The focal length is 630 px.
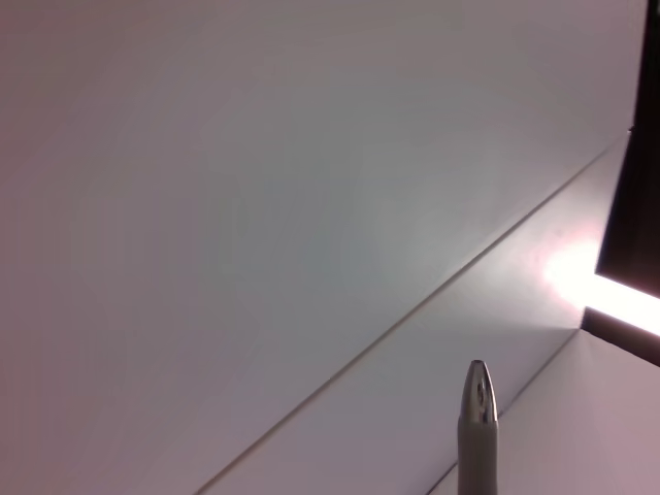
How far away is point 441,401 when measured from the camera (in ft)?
2.57

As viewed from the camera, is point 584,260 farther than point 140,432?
Yes

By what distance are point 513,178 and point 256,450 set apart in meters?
0.38

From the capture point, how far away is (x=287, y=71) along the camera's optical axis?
15.70 inches

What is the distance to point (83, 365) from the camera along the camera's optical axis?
380mm

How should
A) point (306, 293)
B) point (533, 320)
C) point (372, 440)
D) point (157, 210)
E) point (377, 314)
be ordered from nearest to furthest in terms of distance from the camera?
point (157, 210)
point (306, 293)
point (377, 314)
point (372, 440)
point (533, 320)

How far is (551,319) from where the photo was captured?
973 mm

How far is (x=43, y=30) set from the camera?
0.30m

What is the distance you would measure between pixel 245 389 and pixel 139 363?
0.351 ft

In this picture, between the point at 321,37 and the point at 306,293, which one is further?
the point at 306,293

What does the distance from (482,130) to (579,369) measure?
62.3cm

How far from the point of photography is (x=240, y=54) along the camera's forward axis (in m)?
0.37

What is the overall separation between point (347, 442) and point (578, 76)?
459 mm

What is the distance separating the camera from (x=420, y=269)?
60.7 cm

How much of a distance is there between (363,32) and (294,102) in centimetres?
7.2

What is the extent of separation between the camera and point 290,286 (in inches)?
18.94

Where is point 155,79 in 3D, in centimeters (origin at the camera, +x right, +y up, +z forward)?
(-9.2, 9.4, 34.7)

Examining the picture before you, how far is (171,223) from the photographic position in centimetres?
38.7

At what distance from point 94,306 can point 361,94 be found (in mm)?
232

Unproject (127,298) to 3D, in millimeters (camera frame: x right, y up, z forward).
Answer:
(-119, -29, 385)

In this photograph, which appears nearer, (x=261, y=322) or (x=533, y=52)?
(x=261, y=322)

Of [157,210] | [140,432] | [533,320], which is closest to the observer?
[157,210]

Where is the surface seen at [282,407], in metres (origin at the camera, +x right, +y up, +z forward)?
(-0.035, -0.134, 0.533)
